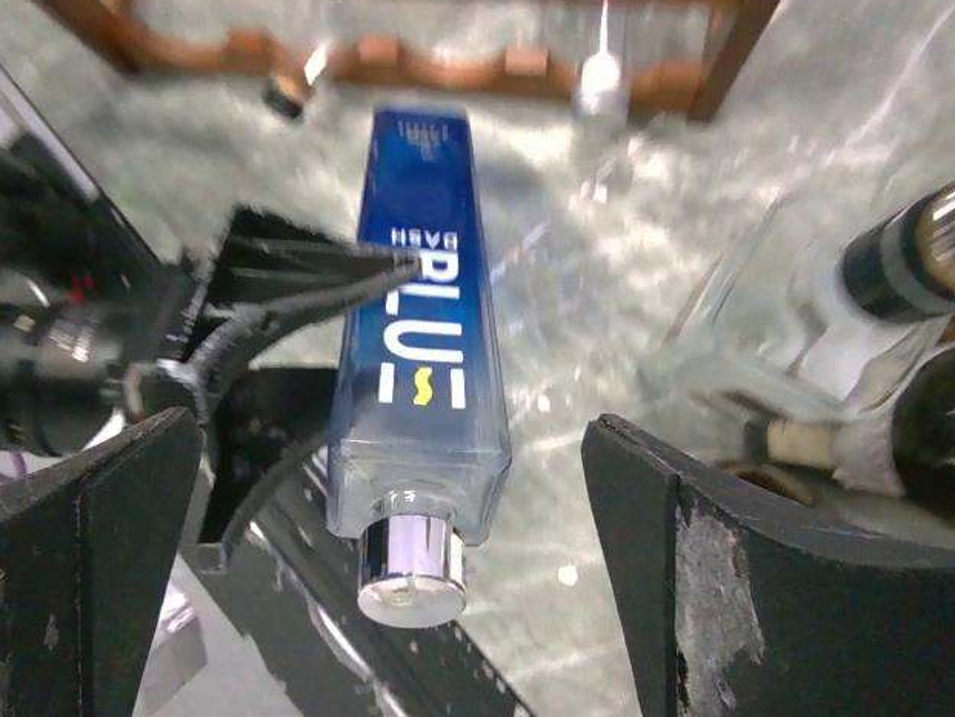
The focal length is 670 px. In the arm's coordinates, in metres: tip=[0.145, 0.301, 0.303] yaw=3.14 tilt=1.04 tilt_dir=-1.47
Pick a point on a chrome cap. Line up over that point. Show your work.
Chrome cap: pixel (411, 546)
Where the gripper would land: (440, 436)
Gap right in the image ≈ -0.007 m
Gap up in the image ≈ -0.034 m
Image right, in the arm's axes = (cos(yaw), sin(yaw)) = (cos(3.14), sin(3.14)) = (-1.000, 0.002)
Image up, in the arm's axes = (-sin(yaw), cos(yaw)) = (-0.002, -1.000)
Move = gap right * image right + gap up * image up = -0.007 * (-1.000, 0.002) + (-0.034) * (-0.002, -1.000) = (0.007, 0.034) m
Goal = tip + move = (0.145, 0.301) + (0.007, 0.034) = (0.152, 0.335) m
Length of the move = sqrt(0.007^2 + 0.034^2) = 0.035 m
Lined up to begin with (within 0.02 m)? 0.035 >= 0.02, so no
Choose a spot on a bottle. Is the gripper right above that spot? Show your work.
Bottle: pixel (954, 451)
Where the gripper would land: (440, 436)
Gap right in the image ≈ 0.161 m
Gap up in the image ≈ -0.006 m
Image right, in the arm's axes = (cos(yaw), sin(yaw)) = (cos(3.14), sin(3.14)) = (-1.000, 0.002)
Image up, in the arm's axes = (-sin(yaw), cos(yaw)) = (-0.002, -1.000)
Move = gap right * image right + gap up * image up = 0.161 * (-1.000, 0.002) + (-0.006) * (-0.002, -1.000) = (-0.161, 0.006) m
Goal = tip + move = (0.145, 0.301) + (-0.161, 0.006) = (-0.016, 0.307) m
Length of the move = sqrt((-0.161)^2 + 0.006^2) = 0.161 m
Lined up (within 0.02 m)? 0.161 >= 0.02, so no
